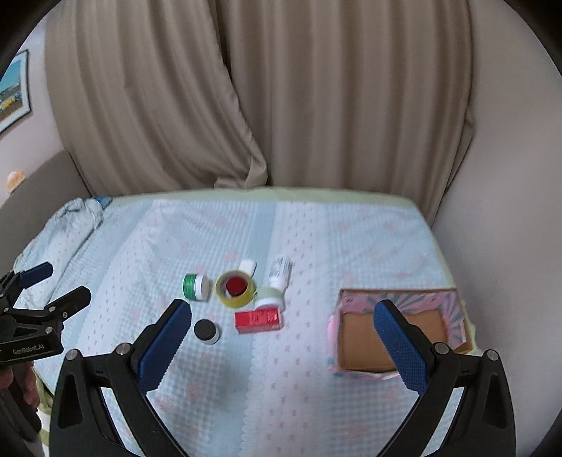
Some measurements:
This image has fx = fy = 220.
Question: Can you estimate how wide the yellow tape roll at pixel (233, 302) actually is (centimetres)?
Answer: 10.0 centimetres

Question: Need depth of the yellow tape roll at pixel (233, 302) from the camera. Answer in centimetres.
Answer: 51.7 centimetres

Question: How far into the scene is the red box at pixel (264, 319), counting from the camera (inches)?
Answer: 18.4 inches

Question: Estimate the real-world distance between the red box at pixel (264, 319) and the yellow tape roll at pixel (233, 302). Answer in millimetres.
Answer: 99 millimetres

